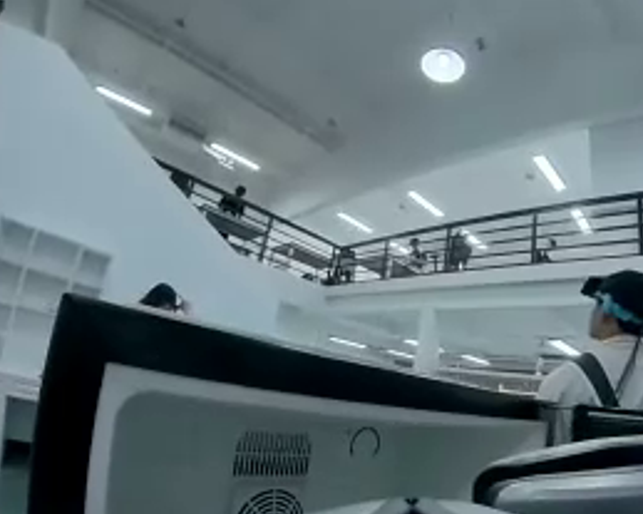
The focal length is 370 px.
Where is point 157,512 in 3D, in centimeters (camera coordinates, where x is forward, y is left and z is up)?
(29.2, 15.9, -22.1)

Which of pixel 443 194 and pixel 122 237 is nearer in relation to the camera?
pixel 122 237

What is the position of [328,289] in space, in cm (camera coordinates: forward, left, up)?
(663.4, -12.1, -56.1)

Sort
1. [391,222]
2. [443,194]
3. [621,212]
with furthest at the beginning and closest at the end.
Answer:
1. [391,222]
2. [443,194]
3. [621,212]

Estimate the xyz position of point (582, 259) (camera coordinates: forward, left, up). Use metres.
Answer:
(3.442, -2.768, 0.047)

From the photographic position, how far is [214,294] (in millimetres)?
4184

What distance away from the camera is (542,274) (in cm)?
364.5

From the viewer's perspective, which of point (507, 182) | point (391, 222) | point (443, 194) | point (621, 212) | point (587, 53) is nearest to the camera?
point (621, 212)

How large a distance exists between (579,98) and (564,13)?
1.168 m

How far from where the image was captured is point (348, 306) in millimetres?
6204

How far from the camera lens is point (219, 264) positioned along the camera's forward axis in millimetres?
4277

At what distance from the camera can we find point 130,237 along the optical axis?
143.92 inches

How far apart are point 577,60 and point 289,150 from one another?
569.5 cm

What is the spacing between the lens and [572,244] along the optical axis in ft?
12.892

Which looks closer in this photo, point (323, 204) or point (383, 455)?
point (383, 455)

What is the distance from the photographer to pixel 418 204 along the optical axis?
8140mm

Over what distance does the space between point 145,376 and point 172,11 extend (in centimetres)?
719.8

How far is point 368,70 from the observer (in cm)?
580.9

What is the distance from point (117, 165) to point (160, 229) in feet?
2.477

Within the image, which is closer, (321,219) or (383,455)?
(383,455)

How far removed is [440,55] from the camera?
4.014 m

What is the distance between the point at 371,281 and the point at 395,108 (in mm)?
3032

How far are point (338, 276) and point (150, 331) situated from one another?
686.9 centimetres
